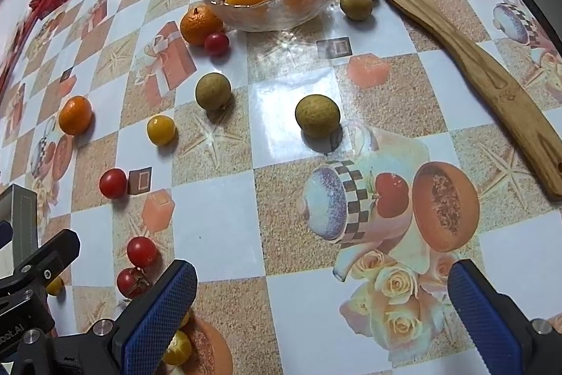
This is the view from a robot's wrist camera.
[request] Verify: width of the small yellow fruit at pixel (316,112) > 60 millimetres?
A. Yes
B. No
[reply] B
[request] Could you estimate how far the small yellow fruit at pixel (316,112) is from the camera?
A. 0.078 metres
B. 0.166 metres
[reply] B
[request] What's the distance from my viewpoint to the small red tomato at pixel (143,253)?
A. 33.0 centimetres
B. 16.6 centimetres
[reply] B
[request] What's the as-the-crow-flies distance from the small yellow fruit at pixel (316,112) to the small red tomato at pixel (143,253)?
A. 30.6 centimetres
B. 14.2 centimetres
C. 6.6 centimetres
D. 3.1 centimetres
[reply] B
